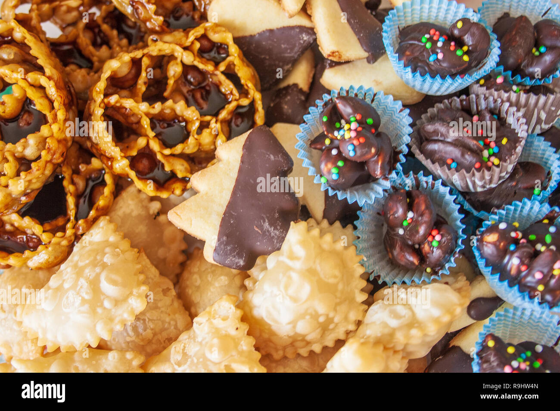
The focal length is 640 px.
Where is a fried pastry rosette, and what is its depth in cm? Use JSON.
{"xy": [173, 107], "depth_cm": 24.8}
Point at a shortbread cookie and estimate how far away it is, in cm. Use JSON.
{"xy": [241, 200], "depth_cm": 24.3}
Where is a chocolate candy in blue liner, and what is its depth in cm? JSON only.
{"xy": [507, 357], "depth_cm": 22.0}
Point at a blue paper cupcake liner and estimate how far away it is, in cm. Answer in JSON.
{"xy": [388, 126], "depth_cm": 25.4}
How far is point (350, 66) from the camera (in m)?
0.26
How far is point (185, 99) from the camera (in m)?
0.26
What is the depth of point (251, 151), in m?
0.24
